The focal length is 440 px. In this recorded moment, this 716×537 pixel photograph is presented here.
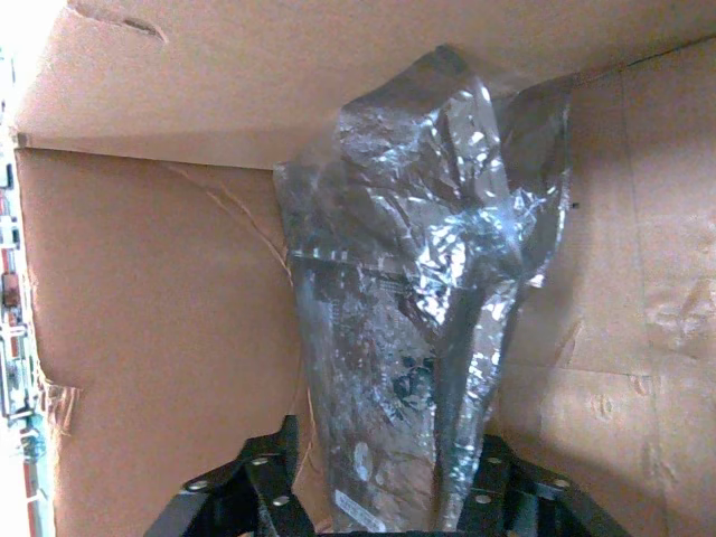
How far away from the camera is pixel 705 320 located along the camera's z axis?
147mm

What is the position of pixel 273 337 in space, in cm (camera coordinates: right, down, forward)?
(-4.8, 4.2, 25.8)

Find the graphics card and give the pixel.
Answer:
(386,386)

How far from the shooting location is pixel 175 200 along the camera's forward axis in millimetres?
220

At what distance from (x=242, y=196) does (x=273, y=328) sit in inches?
3.08

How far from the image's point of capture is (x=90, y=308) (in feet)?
0.625

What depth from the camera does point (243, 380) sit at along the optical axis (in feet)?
0.797

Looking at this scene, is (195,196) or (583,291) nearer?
(583,291)

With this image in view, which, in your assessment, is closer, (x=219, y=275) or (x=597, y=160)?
(x=597, y=160)

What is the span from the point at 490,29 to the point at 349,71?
0.046 meters

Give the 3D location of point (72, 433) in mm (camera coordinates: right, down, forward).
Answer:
(-120, 71, 183)

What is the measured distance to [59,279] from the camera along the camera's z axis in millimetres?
184

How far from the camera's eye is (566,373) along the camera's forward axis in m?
0.181

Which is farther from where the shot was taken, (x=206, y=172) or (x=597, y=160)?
(x=206, y=172)

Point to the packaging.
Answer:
(431, 303)

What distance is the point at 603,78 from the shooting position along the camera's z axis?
164 mm

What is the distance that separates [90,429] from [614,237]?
229 millimetres

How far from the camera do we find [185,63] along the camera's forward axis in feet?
0.428

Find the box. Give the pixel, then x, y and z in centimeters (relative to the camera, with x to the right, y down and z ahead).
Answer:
[147, 281], at (-9.9, 0.7, 20.9)
